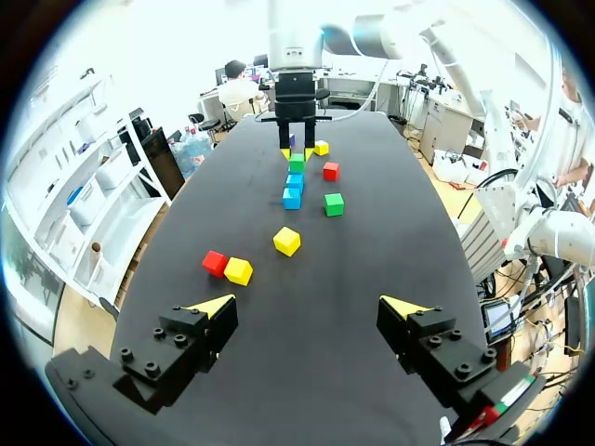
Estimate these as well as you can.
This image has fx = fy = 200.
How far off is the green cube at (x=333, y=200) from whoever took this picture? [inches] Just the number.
14.1
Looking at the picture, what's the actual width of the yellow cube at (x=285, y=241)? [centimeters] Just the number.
4.0
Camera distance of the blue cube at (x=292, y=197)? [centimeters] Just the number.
37.0
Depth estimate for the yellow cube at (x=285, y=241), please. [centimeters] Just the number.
30.5
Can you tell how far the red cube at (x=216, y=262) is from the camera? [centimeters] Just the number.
28.4
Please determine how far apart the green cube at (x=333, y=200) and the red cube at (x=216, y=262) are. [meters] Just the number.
0.233
